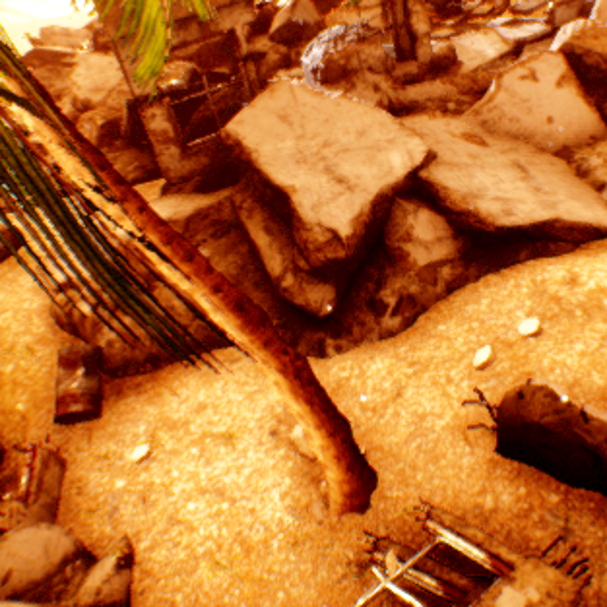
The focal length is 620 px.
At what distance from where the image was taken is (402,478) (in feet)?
21.0

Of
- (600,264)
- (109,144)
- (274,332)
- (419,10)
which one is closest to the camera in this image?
(274,332)

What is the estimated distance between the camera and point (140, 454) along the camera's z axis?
7.96 metres

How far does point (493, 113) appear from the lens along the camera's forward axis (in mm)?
9445

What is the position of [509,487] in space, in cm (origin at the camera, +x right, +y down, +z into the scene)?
(192, 164, 589)

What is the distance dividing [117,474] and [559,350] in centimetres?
524

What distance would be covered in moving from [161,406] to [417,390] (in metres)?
3.44

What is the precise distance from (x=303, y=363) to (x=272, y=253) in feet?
10.1

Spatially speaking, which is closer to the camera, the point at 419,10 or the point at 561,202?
the point at 561,202

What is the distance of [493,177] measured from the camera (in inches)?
327

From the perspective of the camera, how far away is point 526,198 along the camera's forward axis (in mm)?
8011

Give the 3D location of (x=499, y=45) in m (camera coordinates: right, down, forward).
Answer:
(3.88, -5.10, 11.26)

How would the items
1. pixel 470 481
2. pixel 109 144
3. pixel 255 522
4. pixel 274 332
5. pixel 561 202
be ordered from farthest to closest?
pixel 109 144
pixel 561 202
pixel 255 522
pixel 470 481
pixel 274 332

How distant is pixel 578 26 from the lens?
9.74 m

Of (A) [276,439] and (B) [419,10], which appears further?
(B) [419,10]

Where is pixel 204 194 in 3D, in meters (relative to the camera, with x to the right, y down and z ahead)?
(-1.50, -1.75, 9.77)

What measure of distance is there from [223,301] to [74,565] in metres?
3.69

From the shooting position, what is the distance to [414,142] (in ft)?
27.0

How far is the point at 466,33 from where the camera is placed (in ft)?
38.6

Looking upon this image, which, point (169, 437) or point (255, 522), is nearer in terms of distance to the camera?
point (255, 522)

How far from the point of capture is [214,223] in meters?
9.26

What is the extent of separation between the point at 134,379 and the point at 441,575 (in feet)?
16.9

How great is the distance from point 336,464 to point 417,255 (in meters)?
3.04
